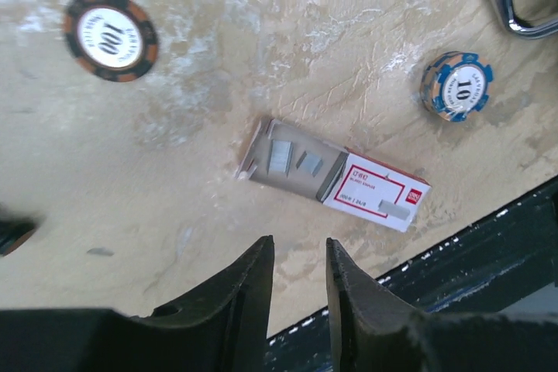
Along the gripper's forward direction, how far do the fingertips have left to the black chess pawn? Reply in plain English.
About 2.0cm along the axis.
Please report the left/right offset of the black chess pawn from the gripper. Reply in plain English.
Close to 15.8cm to the left.
